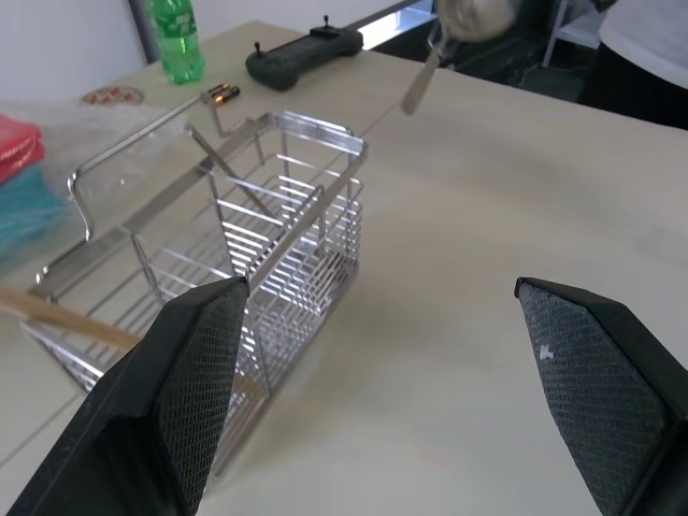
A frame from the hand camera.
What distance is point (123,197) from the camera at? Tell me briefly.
The range from the camera to point (123,197) is 423 mm.
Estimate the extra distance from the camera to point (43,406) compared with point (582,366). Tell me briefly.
How much farther point (43,406) is than point (582,366) from the camera: 211 mm.
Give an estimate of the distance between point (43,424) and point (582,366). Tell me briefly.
The straight-line distance between point (43,424) and point (582,366) is 328 mm.
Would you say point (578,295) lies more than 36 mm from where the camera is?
Yes
